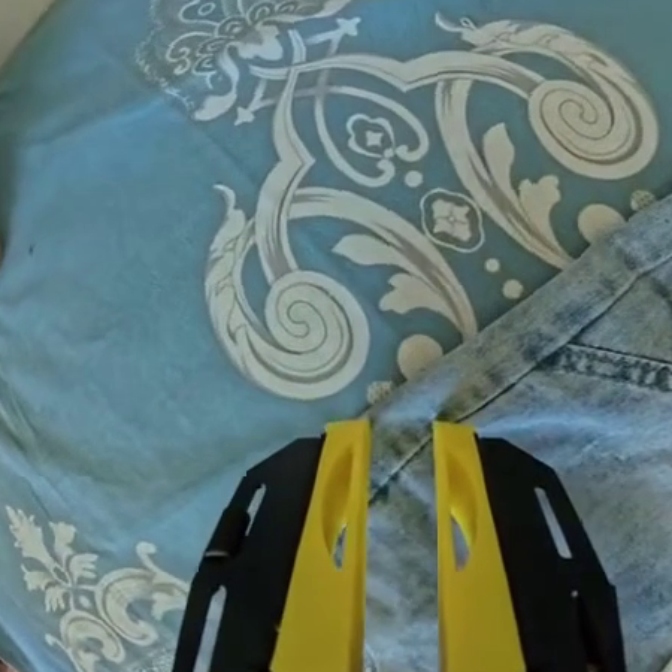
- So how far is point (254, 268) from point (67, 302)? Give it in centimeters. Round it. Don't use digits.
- thirteen centimetres
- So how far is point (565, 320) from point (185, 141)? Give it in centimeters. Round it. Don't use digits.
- twenty-one centimetres
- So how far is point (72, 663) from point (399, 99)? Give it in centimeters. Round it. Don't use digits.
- fifty-two centimetres
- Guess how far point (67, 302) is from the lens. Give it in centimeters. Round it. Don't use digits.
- twenty-four centimetres
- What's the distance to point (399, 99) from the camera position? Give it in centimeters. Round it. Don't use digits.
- nineteen centimetres
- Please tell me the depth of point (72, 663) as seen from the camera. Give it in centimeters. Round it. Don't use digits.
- twenty-nine centimetres
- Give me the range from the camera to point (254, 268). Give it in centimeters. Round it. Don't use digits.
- twenty-one centimetres
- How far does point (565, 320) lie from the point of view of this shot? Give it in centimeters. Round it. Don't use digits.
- seventeen centimetres
